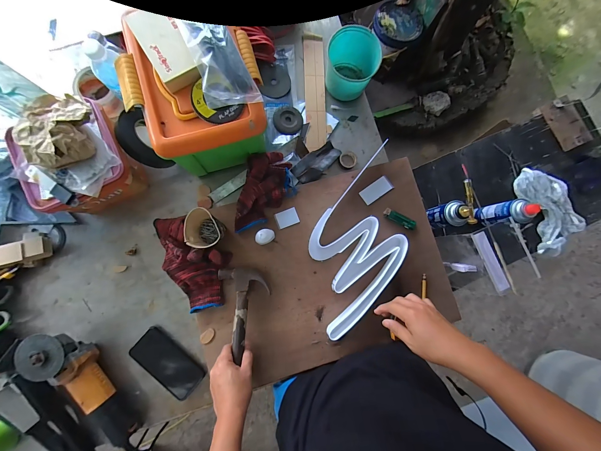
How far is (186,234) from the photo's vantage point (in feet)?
1.688

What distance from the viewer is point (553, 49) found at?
168.7 cm

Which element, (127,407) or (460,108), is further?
(460,108)

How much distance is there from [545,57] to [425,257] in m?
2.063

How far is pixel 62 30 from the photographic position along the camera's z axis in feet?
1.941

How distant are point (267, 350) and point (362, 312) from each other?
0.776 ft

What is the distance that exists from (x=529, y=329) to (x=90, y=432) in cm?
188.1

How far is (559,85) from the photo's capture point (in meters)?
1.744

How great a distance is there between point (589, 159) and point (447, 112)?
652mm

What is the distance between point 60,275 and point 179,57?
56.0 cm

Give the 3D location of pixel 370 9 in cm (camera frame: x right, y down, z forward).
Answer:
(36.7, -112.9, 133.7)

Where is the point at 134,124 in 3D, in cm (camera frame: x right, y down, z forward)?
(-35.1, -21.3, 53.8)

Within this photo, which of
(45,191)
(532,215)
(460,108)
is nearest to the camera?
(45,191)

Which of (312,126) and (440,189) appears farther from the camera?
(440,189)

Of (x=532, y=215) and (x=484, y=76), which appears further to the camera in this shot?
(x=484, y=76)

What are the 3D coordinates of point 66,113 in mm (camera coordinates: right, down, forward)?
(-422, -202, 461)

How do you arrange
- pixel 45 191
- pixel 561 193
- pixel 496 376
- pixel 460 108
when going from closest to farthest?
pixel 496 376, pixel 45 191, pixel 561 193, pixel 460 108

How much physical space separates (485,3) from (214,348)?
5.462 ft

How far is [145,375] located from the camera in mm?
580

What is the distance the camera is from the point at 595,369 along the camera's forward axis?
1.114 m

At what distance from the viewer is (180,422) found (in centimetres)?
120.8

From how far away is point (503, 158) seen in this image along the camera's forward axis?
0.861m

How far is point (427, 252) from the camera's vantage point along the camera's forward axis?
61.9cm
